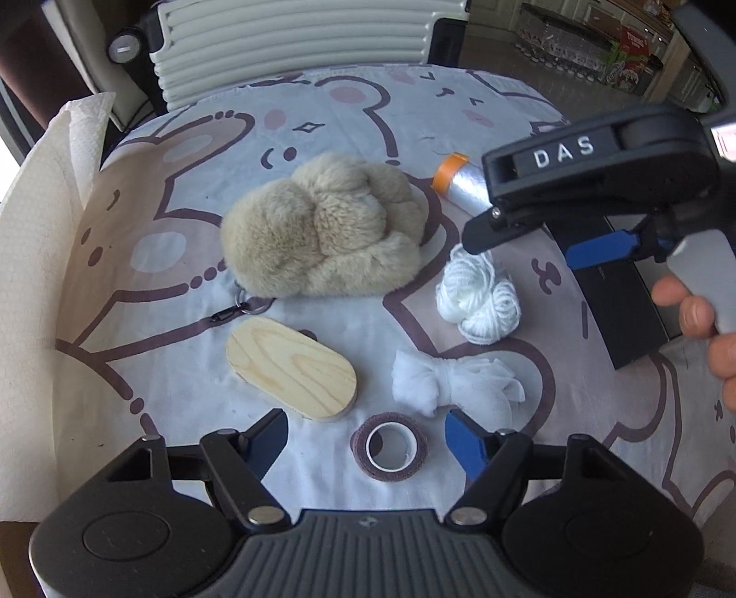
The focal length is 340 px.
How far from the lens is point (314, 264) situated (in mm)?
220

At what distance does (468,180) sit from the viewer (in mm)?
266

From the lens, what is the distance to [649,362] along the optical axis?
245mm

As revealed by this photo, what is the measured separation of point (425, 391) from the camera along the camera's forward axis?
0.20 metres

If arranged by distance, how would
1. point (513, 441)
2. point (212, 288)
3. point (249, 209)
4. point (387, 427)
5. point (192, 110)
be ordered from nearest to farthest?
point (513, 441) < point (249, 209) < point (387, 427) < point (212, 288) < point (192, 110)

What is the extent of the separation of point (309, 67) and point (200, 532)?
56.2 centimetres

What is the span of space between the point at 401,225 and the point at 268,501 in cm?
21.3

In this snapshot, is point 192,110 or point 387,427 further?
point 192,110

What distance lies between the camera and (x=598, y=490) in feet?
0.20

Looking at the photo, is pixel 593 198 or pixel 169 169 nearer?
pixel 593 198

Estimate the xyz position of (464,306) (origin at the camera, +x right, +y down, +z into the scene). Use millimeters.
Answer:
(65, -20, 222)

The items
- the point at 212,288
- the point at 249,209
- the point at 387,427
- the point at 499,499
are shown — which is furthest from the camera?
the point at 212,288

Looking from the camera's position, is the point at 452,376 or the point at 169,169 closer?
the point at 452,376

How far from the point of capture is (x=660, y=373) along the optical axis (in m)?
0.24

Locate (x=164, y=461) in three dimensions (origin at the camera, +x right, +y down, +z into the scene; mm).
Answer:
(-53, 33, 74)

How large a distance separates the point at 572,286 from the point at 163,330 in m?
0.36

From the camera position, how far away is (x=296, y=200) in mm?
202

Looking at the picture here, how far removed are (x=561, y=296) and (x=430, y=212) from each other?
14.0cm

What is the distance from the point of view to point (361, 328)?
24.7cm

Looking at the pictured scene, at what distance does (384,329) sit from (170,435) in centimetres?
17.7

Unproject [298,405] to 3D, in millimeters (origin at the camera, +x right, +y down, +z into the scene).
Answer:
(-42, 43, 204)

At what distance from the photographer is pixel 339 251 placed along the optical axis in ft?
0.71

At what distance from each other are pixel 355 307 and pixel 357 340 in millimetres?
26
